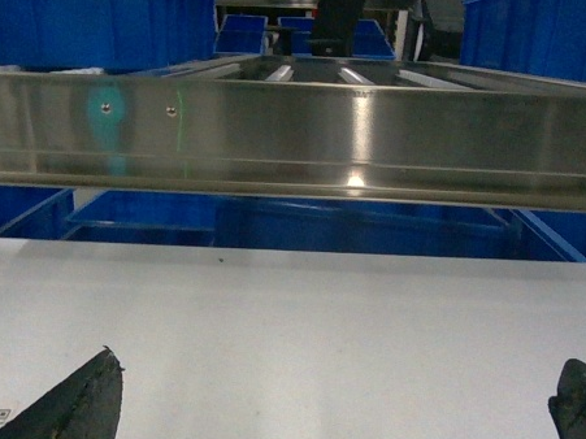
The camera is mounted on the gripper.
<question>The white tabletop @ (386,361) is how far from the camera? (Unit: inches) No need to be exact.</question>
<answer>around 16 in</answer>
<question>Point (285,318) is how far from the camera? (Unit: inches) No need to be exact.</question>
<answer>around 17 in</answer>
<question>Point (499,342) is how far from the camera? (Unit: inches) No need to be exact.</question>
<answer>around 17 in</answer>
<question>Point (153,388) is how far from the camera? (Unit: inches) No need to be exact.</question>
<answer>around 14 in</answer>
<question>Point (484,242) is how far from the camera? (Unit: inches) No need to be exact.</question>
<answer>around 33 in</answer>
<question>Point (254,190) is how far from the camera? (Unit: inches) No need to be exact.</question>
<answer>around 19 in</answer>
